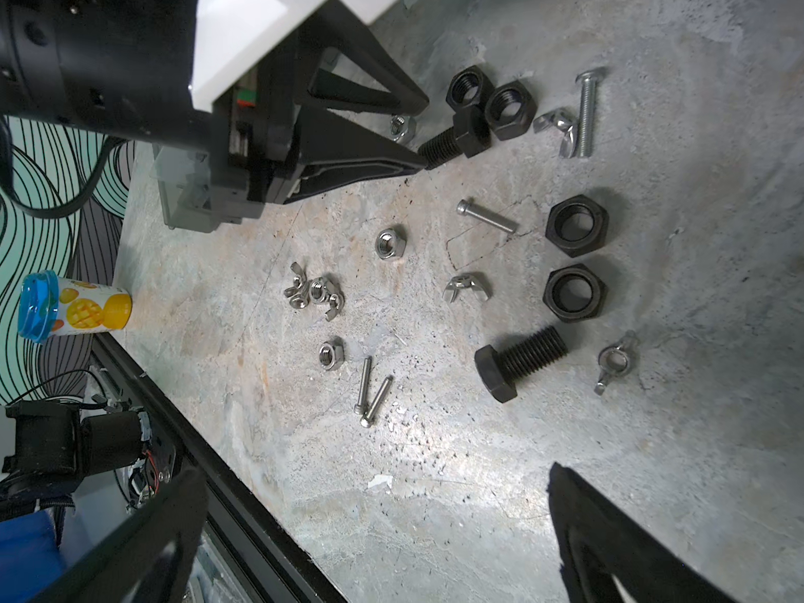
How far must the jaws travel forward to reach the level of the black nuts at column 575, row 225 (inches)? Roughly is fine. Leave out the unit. 4
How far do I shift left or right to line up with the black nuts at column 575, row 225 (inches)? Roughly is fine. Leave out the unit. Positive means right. 4
